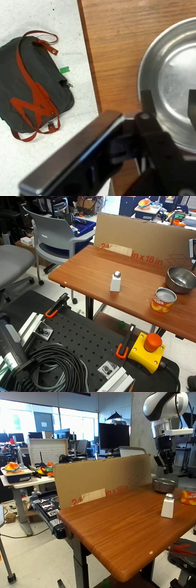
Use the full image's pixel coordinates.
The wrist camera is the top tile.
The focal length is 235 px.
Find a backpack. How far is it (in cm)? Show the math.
Location: (23, 84)
Edges: (3, 46), (59, 129)
Size in pixels = √((59 − 3)² + (129 − 46)²) = 100 px
True size ≈ 41.3 cm
Depth = focal length × true size / size in pixels = 235 × 41.3 / 100 = 97.1 cm
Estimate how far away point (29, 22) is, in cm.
101.6
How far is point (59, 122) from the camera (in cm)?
101.1
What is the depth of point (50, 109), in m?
0.95
